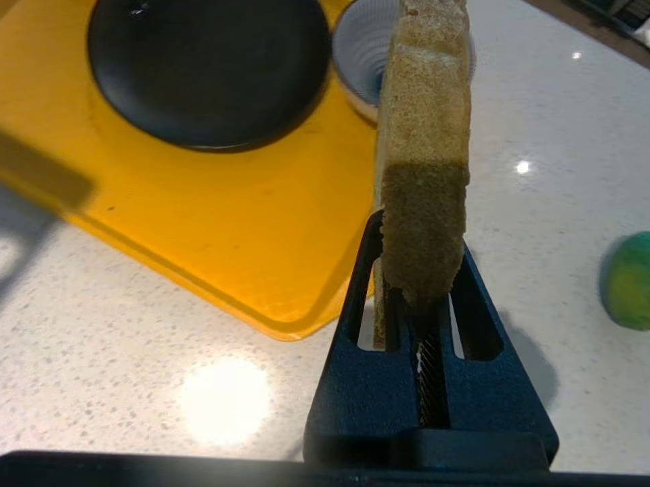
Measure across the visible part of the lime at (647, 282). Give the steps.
Physical size ≈ 7.9 cm
Opposite edges: (647, 230), (647, 330)
Apparent size = 330 - 230 = 100 px
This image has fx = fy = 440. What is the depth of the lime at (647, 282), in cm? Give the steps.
Distance from the camera = focal length · physical size / apparent size = 440 · 7.9 / 100 = 34.8 cm
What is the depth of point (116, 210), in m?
0.350
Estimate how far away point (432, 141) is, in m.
0.078
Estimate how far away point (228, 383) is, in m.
0.336
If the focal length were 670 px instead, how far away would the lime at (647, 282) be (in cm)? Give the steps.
Distance from the camera = focal length · physical size / apparent size = 670 · 7.9 / 100 = 52.9 cm
